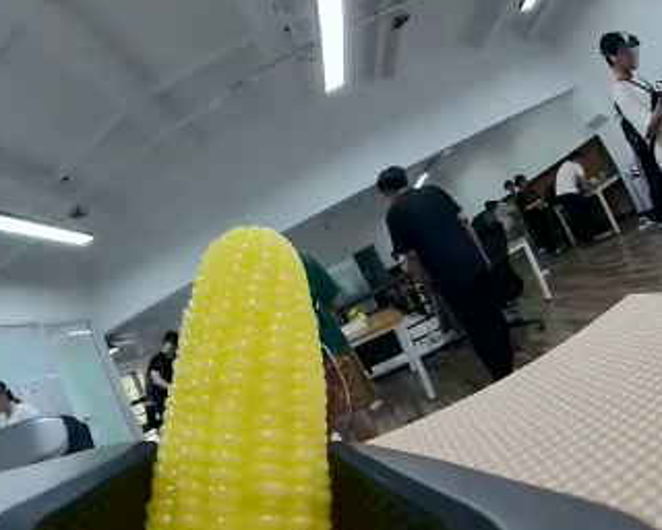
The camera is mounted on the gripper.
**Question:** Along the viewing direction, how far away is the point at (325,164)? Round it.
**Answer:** I'd estimate 402 cm.

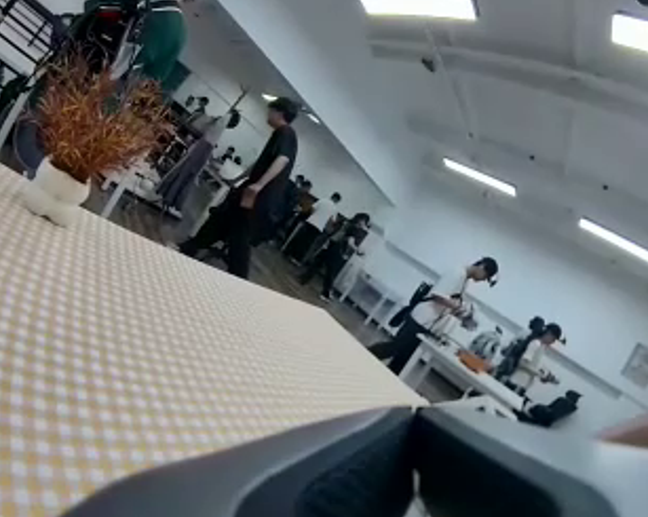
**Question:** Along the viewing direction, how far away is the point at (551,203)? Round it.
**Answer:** I'd estimate 380 cm.

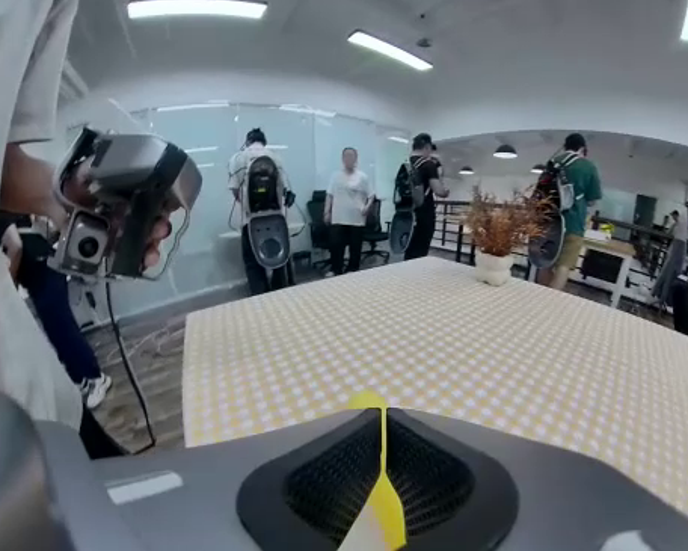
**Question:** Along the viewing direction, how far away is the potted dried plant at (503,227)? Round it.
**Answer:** I'd estimate 46 cm.

